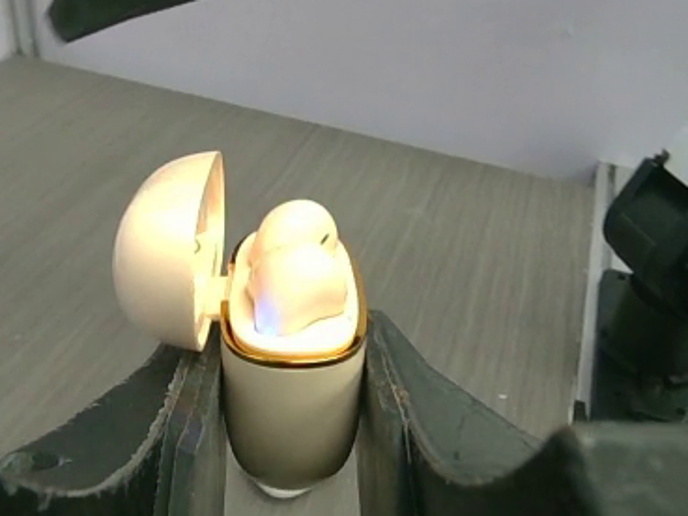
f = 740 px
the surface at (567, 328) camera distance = 568 millimetres
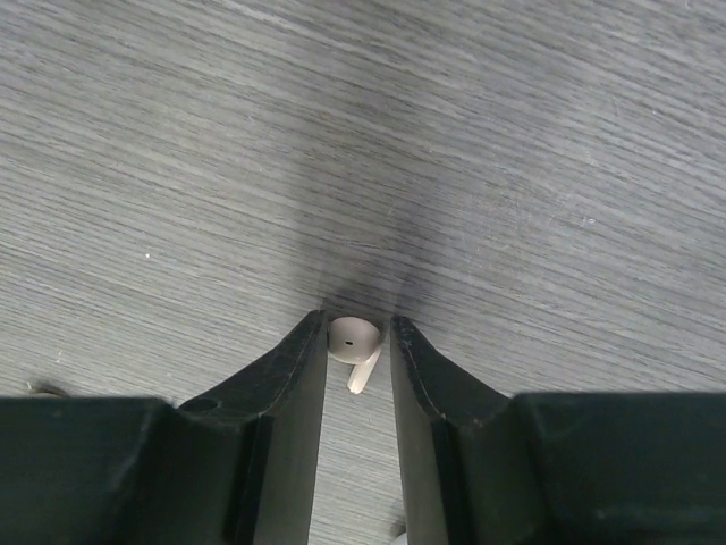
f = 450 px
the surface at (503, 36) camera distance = 112 millimetres
